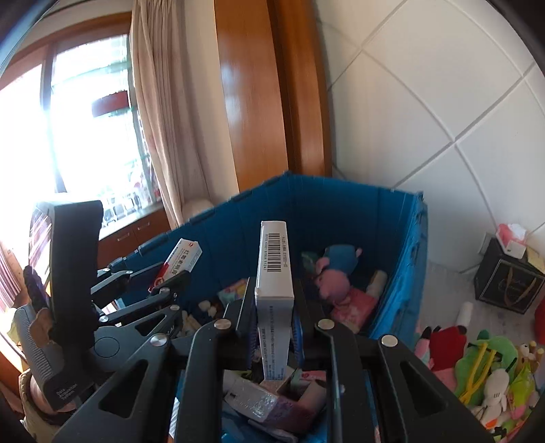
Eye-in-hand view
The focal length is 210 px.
What's the range from the camera to the larger blue-and-white tablet box near <274, 272>?
A) 5.1 cm B) 10.8 cm
B)
The curtain near <160, 112> further away than the pink plush pig near <330, 276>?
A) No B) Yes
B)
Quick one: the point at <187, 188> nearer the lens than the point at <213, 90>?
A) Yes B) No
B)
From the camera's point of view, which is nearer: the point at <414, 101> or the point at <164, 146>?
A) the point at <164, 146> B) the point at <414, 101>
B)
Could you figure out which of the point at <119, 340> and the point at <324, 84> is farther away?
A) the point at <324, 84> B) the point at <119, 340>
A)
Find the depth of the point at <351, 126>.
A) 19.5 cm B) 33.9 cm C) 58.8 cm D) 11.3 cm
C)
